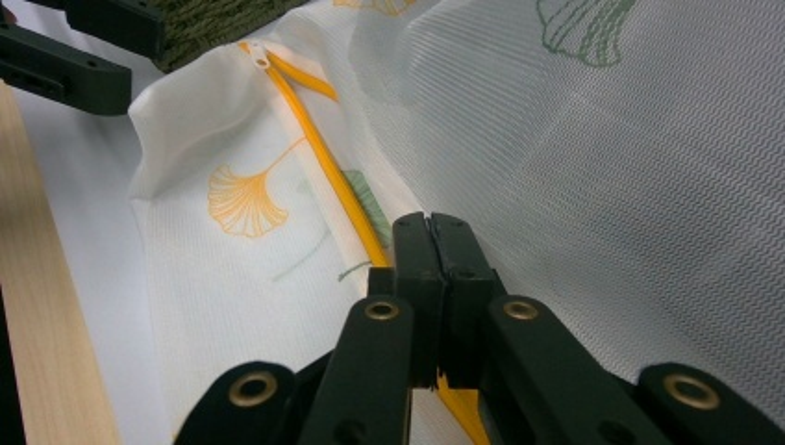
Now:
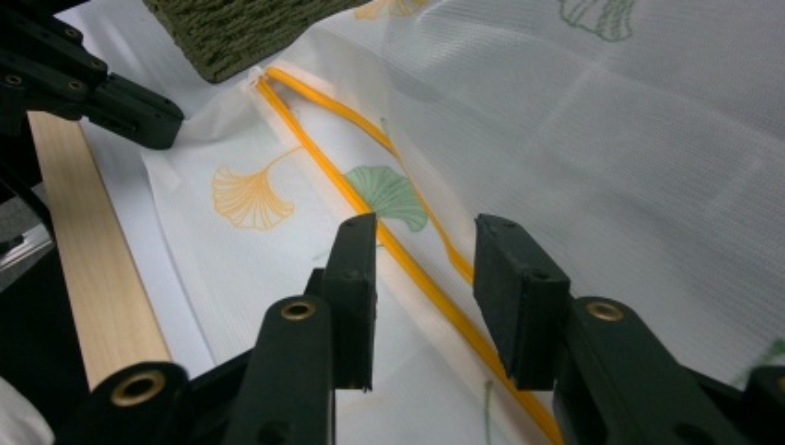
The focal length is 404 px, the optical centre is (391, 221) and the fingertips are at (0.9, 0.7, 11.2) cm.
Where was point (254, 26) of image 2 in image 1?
[212, 10]
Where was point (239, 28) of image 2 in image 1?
[195, 12]
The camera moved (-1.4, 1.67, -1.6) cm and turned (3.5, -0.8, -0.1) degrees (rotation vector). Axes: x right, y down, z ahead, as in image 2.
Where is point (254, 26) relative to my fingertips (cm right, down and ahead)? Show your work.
Match in image 1: (212, 10)
Lens distortion: small
Without the rotation = (212, 10) rotated by (-3.5, 0.8, 0.1) degrees = (224, 41)
Disparity in x = 224 - 254 = -30 px
Pixels from centre = 224 - 391 = -167 px
Depth = (focal length * move right - pixels from centre * move ahead) / disparity = (404 * (-1.4) - (-167) * (-1.6)) / (-30) = (-565.6 - 267.2) / (-30) = -832.8 / (-30) = 27.8 cm
Right of the camera = (x - centre x) * depth / focal length = (254 - 391) * 27.8 / 404 = -9.4 cm
Down from the camera = (y - centre y) * depth / focal length = (26 - 221) * 27.8 / 404 = -13.4 cm
Offset = (right, down, depth) - fingertips = (-9.4, -13.4, 27.8) - (0.9, 0.7, 11.2) = (-10.3, -14.1, 16.6) cm
If I closed now, would that point be between the fingertips? no
